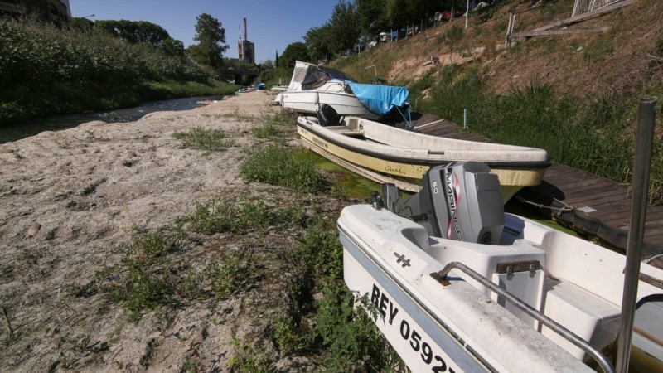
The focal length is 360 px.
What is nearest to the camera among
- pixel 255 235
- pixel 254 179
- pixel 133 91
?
pixel 255 235

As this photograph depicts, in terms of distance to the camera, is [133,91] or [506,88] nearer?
[506,88]

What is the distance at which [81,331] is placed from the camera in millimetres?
2434

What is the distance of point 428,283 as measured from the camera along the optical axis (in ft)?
6.05

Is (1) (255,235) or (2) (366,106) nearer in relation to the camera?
(1) (255,235)

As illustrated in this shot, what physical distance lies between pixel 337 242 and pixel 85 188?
386 centimetres

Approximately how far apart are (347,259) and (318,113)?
23.2ft

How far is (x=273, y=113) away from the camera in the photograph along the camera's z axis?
13555 millimetres

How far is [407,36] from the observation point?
33.0 metres

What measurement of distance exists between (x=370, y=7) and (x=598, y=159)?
128 ft

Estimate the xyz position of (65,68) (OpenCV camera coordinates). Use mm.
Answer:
(-10111, -4481, 13531)

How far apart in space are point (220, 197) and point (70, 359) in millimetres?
2678

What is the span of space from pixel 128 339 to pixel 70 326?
18.9 inches

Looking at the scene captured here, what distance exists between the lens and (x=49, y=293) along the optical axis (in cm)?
284

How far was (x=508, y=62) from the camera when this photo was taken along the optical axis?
1187 cm

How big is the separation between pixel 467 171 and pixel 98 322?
2878 mm

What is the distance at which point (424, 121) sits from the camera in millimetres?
10578

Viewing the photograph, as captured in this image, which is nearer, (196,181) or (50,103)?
(196,181)

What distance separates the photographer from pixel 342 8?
44.0m

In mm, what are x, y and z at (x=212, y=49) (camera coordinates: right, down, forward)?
(-20834, -24028, 62469)

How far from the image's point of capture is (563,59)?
9516 mm

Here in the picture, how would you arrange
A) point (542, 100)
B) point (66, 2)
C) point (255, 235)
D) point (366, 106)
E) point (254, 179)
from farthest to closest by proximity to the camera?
1. point (66, 2)
2. point (366, 106)
3. point (542, 100)
4. point (254, 179)
5. point (255, 235)

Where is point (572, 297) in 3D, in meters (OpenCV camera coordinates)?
(1.52, 0.70, 2.26)
